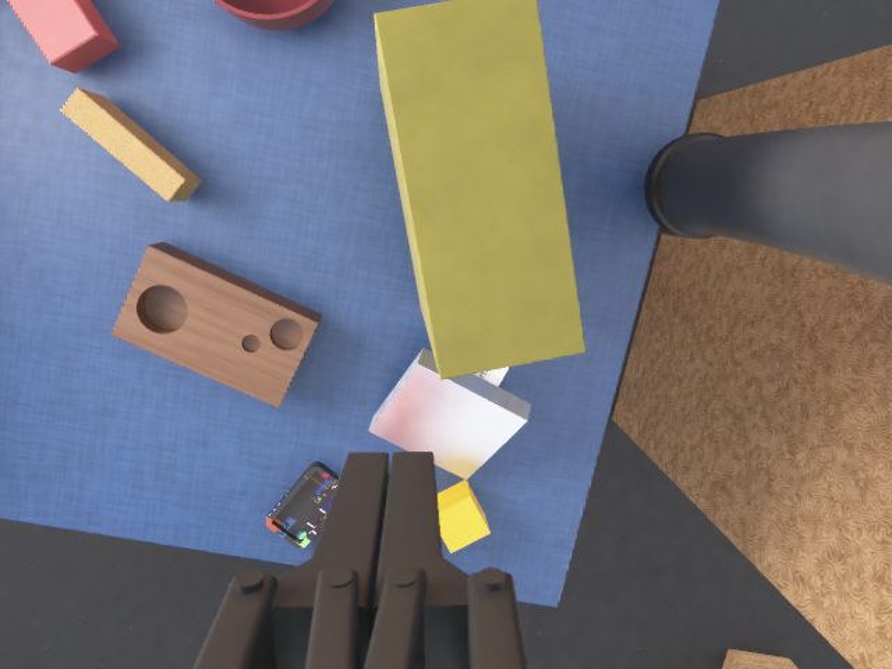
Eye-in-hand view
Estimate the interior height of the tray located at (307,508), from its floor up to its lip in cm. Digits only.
0.8
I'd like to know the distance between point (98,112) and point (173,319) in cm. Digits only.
17.0
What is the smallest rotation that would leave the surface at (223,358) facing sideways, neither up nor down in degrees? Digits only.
90
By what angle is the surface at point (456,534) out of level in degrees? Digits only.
0
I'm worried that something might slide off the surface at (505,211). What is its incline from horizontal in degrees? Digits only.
0
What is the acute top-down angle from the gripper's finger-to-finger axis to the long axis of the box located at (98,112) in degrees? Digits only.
43
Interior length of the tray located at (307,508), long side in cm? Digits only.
6.4
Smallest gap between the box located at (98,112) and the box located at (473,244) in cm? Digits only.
16.0
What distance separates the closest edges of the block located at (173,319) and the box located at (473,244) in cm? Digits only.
8.5
